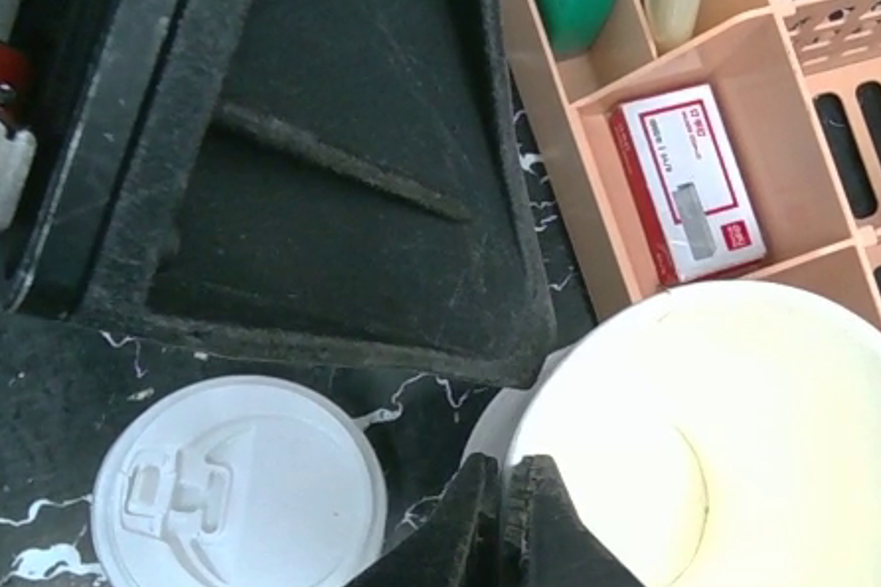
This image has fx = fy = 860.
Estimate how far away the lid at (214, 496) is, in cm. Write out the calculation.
True size: about 8.8 cm
Edges: (93, 499), (383, 493)
Size in the image = sqrt((383 - 93)^2 + (499 - 493)^2) = 290 px
Distance from the camera = focal length * true size / size in the image = 860 * 8.8 / 290 = 26.1 cm
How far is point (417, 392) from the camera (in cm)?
32.4
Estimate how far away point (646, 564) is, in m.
0.209
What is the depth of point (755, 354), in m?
0.175
